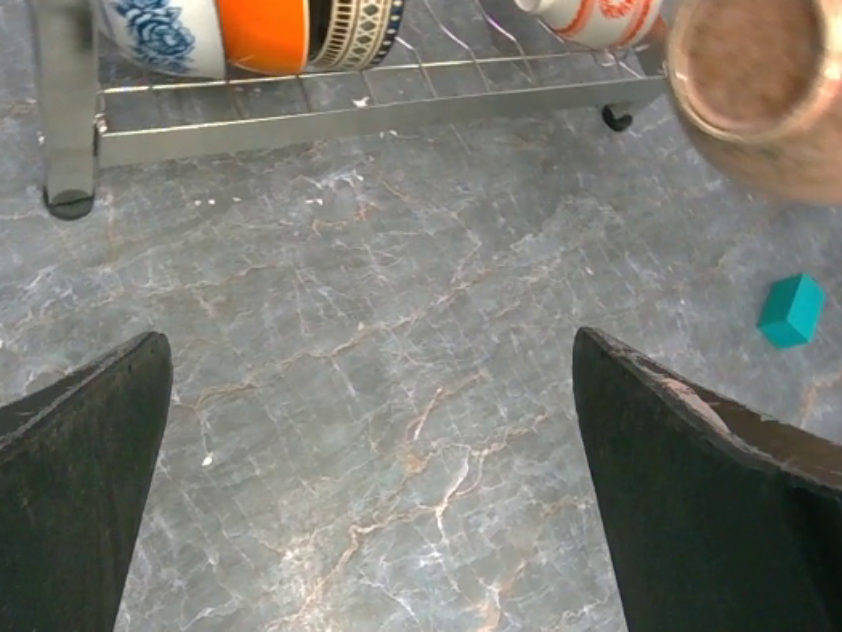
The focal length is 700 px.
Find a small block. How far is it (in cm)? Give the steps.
Location: (789, 318)
Opposite edges: (779, 347), (804, 274)
Apparent span = √((804 - 779)² + (347 - 274)²) = 77 px
Real span ≈ 5.6 cm
Depth = focal length · real span / apparent span = 700 · 5.6 / 77 = 50.9 cm
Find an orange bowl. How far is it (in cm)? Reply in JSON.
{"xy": [275, 0], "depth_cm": 28.1}
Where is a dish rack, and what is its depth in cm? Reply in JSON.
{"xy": [478, 64], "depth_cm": 47.5}
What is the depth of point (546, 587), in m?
0.370
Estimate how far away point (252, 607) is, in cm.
31.2
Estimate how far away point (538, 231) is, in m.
0.449
